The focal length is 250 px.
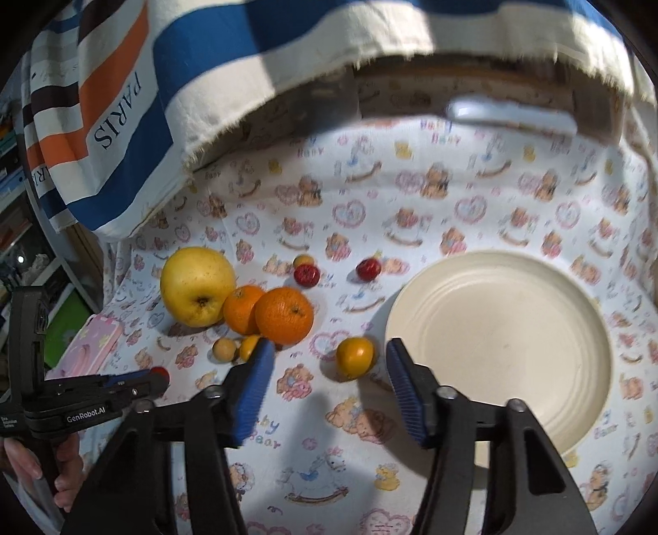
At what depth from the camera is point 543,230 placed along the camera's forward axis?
0.207m

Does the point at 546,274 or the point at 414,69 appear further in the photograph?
the point at 414,69

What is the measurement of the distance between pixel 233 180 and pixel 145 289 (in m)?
0.313

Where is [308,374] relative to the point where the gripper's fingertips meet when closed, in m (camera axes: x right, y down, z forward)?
(-0.017, 0.040, 0.061)

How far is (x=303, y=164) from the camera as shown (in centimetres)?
23.8

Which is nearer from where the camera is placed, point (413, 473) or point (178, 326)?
point (413, 473)

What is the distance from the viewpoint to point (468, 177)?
204 millimetres

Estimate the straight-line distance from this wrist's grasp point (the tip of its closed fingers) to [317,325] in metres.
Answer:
0.100

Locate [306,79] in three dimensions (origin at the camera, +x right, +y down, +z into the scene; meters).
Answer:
(-0.019, -0.169, 0.166)

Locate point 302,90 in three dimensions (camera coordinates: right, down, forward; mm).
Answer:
(-27, -186, 200)

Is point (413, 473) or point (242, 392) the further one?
point (413, 473)

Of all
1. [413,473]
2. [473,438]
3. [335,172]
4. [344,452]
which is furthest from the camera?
[335,172]

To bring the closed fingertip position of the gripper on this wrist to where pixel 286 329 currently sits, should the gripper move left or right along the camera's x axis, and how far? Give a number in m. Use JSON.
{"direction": "left", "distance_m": 0.035}

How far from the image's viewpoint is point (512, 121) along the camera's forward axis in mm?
149

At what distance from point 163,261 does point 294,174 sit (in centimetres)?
30.1

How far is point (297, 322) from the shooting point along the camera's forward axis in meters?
0.199

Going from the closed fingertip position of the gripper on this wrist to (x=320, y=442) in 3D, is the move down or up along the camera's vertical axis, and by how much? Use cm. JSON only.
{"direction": "down", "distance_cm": 7.4}

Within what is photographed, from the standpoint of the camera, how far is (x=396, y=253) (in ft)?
0.890

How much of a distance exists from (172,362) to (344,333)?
0.624 feet

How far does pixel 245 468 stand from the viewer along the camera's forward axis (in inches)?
5.24

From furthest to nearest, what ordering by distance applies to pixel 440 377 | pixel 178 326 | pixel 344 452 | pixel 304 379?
pixel 178 326 → pixel 304 379 → pixel 440 377 → pixel 344 452

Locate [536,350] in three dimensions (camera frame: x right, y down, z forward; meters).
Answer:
(0.160, 0.057, 0.141)

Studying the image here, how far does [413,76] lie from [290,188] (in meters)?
0.234

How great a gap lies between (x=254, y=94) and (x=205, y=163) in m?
0.163

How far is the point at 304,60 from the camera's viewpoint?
0.152 meters

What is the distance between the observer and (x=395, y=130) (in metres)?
0.198

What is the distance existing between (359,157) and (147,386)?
0.283 metres
